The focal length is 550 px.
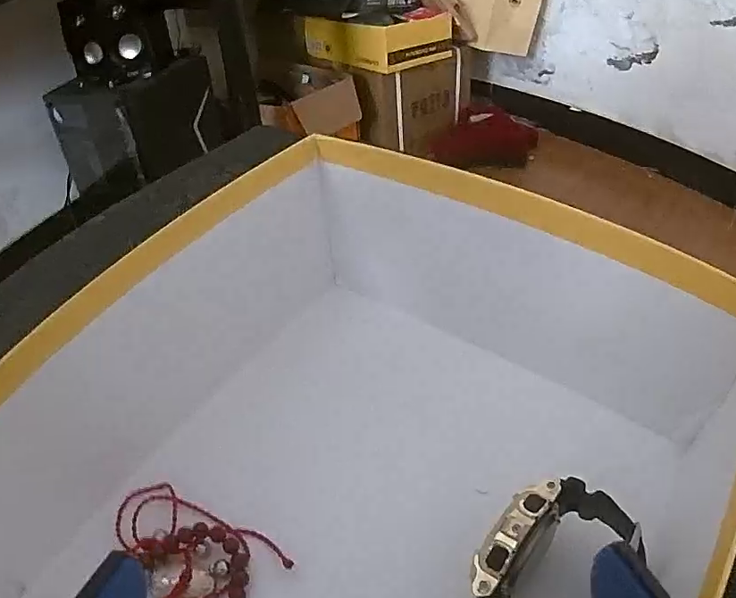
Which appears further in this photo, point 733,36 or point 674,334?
point 733,36

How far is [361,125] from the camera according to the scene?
1303mm

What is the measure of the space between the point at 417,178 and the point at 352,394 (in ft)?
0.39

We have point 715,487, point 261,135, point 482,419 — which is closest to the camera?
point 715,487

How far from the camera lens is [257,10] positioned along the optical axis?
1151 mm

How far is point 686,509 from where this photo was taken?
0.597ft

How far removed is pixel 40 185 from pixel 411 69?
0.93 m

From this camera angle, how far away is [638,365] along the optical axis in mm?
237

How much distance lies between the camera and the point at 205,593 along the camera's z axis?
205mm

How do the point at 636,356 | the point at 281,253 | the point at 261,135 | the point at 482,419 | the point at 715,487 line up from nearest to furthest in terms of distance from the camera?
the point at 715,487 < the point at 636,356 < the point at 482,419 < the point at 281,253 < the point at 261,135

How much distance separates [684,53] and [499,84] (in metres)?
0.59

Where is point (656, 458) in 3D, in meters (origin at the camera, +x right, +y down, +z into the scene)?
(0.148, 0.076, 0.243)

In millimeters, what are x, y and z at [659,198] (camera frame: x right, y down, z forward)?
(752, -292, 1278)

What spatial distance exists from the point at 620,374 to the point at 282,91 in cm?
119.8

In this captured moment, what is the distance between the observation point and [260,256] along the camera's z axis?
0.29 meters

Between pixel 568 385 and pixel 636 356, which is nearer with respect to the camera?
pixel 636 356

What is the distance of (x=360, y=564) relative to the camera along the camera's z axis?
0.713ft

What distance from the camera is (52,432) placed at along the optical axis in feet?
0.69

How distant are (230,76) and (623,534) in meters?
0.93

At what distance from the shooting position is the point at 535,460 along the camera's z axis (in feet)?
0.82

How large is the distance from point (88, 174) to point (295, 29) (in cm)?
62.1

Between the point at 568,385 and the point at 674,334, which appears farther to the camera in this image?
the point at 568,385

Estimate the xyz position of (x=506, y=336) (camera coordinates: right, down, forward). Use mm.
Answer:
(74, 19, 286)
